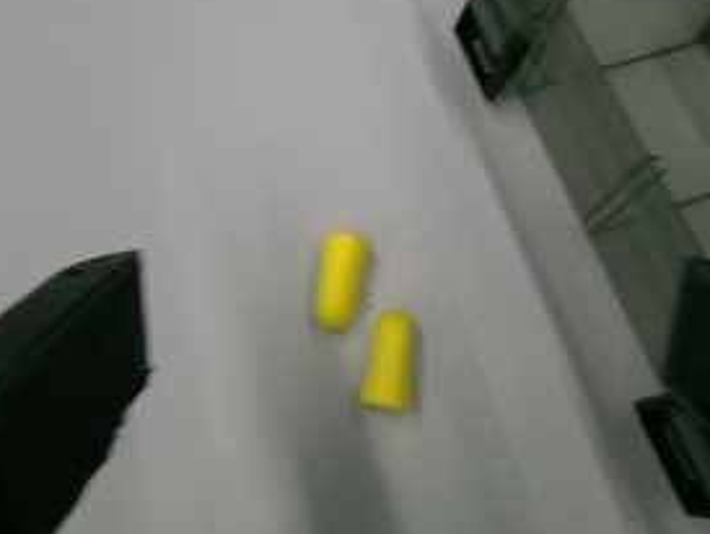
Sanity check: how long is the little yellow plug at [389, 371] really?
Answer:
roughly 23 mm
